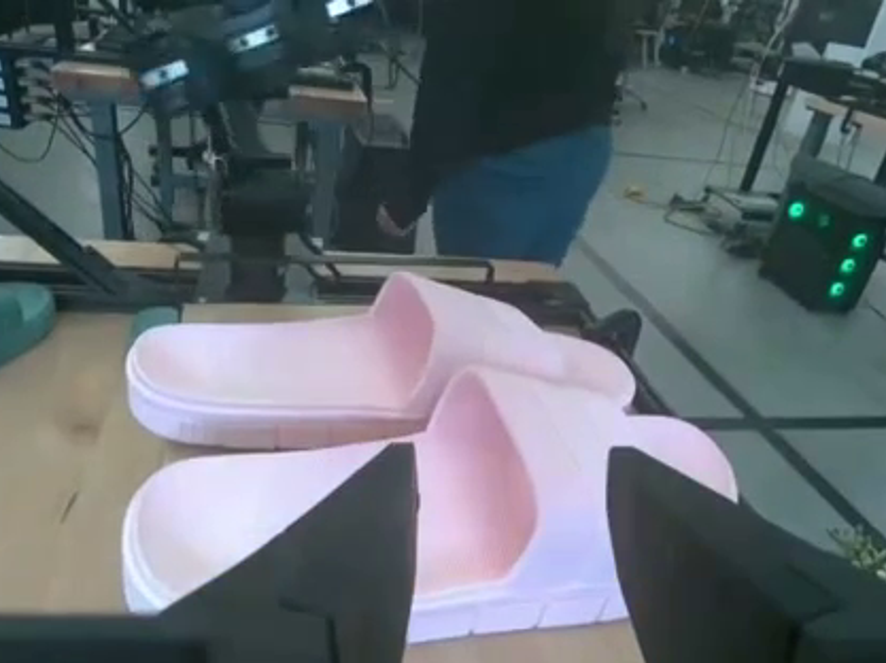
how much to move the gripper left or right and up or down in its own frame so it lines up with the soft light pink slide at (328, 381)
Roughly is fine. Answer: Move the gripper 64 mm to the left and 60 mm down.
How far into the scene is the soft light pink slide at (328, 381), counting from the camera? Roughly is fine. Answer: About 331 mm.
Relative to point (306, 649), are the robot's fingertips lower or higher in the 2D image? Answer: The robot's fingertips are higher in the 2D image.
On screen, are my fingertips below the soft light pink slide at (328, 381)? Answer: Yes.
